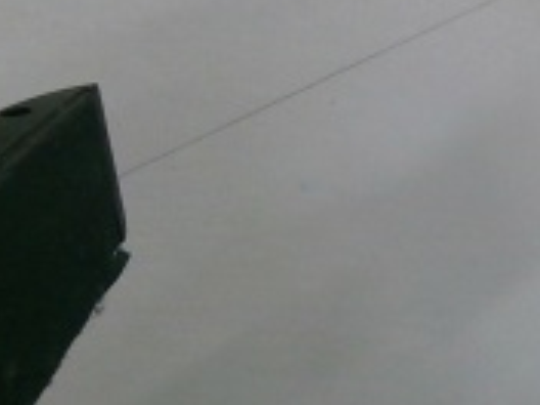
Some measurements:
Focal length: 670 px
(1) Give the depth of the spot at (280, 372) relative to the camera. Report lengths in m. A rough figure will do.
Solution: Around 0.15 m.
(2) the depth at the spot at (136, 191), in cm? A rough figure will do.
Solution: Around 17 cm.
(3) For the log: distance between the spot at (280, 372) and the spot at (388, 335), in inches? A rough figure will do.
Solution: Around 1 in.
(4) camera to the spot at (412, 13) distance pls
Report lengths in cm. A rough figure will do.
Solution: Around 19 cm.
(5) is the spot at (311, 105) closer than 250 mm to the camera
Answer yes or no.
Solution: Yes.
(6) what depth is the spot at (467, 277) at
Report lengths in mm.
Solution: Around 160 mm.
